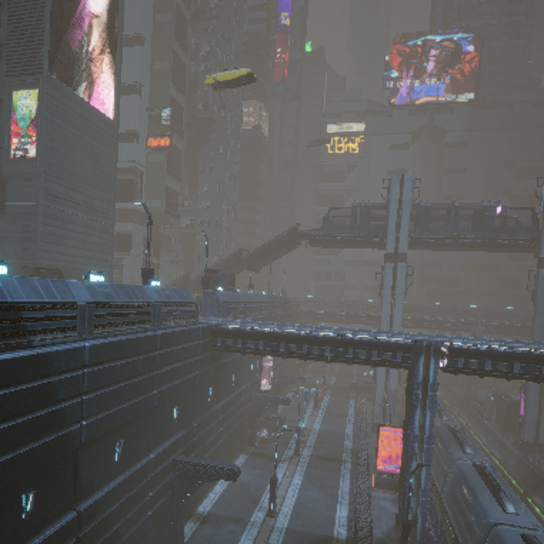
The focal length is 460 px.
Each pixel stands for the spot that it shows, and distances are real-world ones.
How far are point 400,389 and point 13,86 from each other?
69.4m

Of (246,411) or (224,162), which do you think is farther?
(224,162)

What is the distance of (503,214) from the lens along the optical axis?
162ft

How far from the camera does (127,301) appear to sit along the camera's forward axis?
1911 centimetres

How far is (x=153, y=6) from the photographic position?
62.4 metres

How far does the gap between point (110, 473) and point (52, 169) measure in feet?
69.2

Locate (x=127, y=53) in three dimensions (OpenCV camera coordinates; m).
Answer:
(-18.67, -27.44, 59.38)

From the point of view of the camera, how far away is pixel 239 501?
96.2ft

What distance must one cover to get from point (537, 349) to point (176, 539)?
21430mm

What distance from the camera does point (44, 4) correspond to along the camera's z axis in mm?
29141

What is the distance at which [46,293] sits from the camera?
46.3 feet

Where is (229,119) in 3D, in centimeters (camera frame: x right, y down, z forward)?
(-774, -2528, 7942)

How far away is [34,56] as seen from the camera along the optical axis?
1148 inches

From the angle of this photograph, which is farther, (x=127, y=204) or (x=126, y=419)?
(x=127, y=204)

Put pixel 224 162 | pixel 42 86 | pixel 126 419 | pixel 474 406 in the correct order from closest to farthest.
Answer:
pixel 126 419
pixel 42 86
pixel 474 406
pixel 224 162

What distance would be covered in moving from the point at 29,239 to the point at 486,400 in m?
68.2

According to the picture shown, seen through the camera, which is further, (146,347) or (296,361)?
(296,361)

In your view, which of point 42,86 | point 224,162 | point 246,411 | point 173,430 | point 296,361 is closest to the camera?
point 173,430

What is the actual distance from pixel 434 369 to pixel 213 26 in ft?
228

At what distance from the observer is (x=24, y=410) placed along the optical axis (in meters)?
12.2

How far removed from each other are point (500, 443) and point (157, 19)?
6592 cm

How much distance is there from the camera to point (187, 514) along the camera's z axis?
26.4 meters

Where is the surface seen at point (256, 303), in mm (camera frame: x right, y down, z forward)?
(-1734, 3175, 43917)
